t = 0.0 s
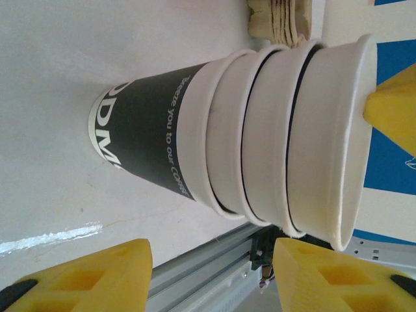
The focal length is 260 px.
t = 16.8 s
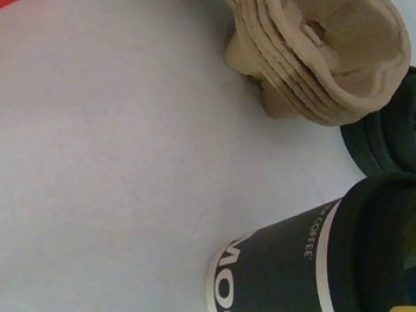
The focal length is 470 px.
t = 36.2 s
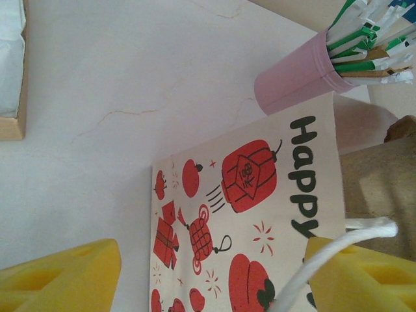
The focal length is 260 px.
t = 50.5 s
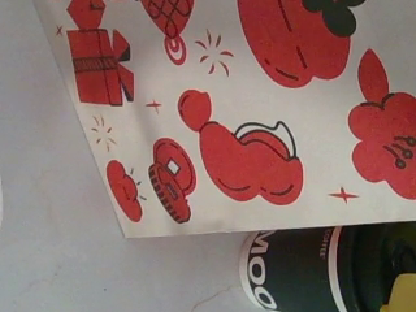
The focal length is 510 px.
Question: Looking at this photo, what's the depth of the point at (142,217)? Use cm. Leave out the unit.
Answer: 32.0

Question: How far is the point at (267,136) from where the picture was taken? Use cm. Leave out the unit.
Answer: 22.5

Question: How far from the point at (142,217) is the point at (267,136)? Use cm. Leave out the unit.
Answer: 12.5

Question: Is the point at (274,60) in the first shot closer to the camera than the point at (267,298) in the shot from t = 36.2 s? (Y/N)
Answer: Y

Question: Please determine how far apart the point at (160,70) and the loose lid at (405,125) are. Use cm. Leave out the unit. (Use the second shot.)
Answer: 17.3

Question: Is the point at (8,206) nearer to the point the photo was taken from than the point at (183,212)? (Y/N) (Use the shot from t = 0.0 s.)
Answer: Y

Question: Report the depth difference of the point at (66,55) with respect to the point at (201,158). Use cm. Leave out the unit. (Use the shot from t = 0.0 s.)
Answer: 6.4

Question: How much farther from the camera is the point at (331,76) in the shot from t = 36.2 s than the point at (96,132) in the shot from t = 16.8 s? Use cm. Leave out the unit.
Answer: 11.7

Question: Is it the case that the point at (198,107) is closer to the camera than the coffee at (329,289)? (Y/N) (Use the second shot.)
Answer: N

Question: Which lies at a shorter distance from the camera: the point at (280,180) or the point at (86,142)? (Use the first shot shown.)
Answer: point at (280,180)

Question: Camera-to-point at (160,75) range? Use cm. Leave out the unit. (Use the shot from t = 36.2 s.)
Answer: 39.5

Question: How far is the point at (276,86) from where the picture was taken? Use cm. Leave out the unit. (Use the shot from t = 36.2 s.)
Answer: 44.8

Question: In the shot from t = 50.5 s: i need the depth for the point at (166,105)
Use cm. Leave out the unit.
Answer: 26.5

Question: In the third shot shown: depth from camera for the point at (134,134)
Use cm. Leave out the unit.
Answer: 35.5

